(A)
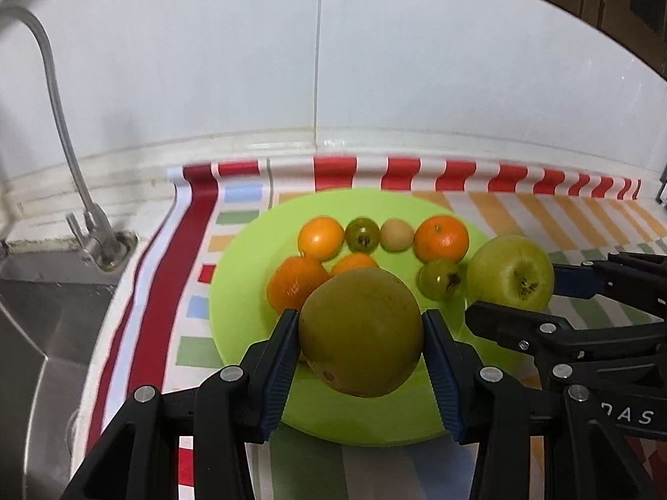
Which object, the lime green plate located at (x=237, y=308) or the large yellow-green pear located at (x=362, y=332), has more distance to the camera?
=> lime green plate
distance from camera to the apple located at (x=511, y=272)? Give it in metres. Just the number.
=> 0.14
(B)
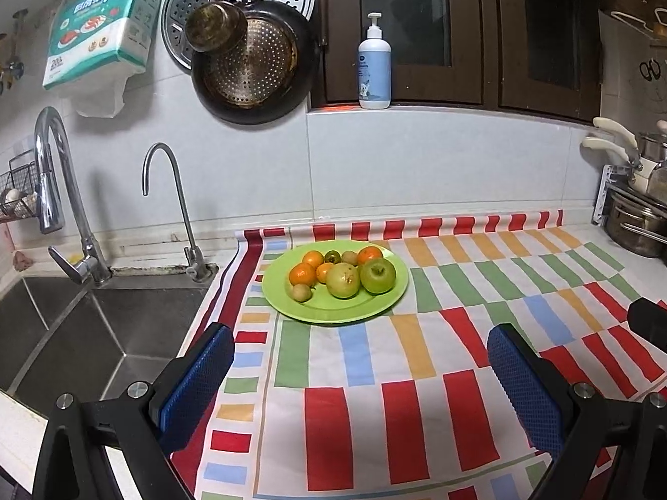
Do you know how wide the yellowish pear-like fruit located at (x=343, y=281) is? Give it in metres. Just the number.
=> 0.05
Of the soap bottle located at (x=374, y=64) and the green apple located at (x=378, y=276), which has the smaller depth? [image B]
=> green apple
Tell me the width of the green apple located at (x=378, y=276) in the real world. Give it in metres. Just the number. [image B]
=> 0.05
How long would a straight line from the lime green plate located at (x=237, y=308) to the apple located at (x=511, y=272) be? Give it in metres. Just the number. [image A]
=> 0.16
